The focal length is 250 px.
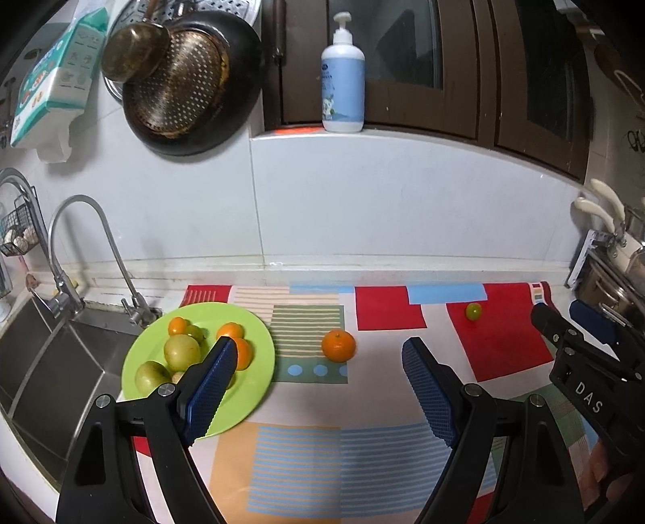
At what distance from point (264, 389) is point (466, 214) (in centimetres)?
38.3

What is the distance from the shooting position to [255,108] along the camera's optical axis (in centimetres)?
28.6

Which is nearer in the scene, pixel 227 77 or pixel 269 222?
pixel 227 77

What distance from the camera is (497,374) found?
0.252m

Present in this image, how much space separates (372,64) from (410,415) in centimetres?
48.9

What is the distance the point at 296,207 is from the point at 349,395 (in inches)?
10.26

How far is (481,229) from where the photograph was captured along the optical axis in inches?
13.92

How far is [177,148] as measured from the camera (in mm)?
270

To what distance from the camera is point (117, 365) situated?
28.8 cm

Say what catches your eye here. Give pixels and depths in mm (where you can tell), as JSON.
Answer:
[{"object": "tap", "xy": [68, 296]}, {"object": "green plate", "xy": [250, 387], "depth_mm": 249}, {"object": "sink", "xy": [48, 363]}, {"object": "pump bottle", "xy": [344, 81], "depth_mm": 247}, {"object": "loose orange", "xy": [339, 345], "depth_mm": 284}, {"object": "pan", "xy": [190, 85], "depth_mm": 203}]

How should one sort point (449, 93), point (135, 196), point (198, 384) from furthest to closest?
point (135, 196)
point (449, 93)
point (198, 384)

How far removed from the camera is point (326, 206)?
34.7 cm

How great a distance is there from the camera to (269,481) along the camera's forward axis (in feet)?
0.559

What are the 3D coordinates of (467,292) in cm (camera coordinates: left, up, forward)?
(-25.9, -3.1, 37.7)

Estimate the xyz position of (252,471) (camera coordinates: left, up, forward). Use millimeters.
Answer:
(66, -192, 178)

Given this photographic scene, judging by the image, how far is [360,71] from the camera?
0.242 m

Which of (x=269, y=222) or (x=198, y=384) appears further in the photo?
(x=269, y=222)

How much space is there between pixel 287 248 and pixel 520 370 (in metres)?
0.408
